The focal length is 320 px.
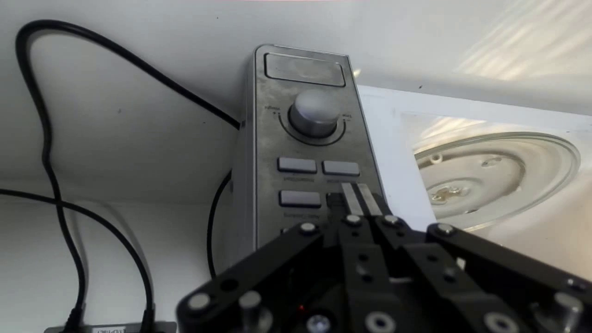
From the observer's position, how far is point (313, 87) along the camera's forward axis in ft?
0.742

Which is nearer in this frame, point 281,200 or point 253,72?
point 281,200

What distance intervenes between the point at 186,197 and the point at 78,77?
227 millimetres

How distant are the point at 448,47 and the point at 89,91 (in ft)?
1.056

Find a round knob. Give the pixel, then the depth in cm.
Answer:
[314, 114], 19.6 cm

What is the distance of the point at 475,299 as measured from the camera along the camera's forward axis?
77 millimetres

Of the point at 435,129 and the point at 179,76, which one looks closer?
the point at 179,76

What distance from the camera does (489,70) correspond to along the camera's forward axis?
0.301m

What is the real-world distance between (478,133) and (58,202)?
18.98 inches

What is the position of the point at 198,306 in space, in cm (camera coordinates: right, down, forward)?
(-2.4, 3.7, 8.3)

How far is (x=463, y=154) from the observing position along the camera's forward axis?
0.332m

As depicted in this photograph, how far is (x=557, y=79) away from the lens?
31.9 centimetres

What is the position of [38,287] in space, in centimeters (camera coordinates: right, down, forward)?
(-30.2, 14.5, 37.8)

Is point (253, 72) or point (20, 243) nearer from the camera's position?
point (253, 72)

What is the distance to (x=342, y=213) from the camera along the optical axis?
14.5 centimetres

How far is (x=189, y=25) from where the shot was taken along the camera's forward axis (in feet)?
0.787

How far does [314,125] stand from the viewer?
0.637 ft

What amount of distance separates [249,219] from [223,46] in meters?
0.155
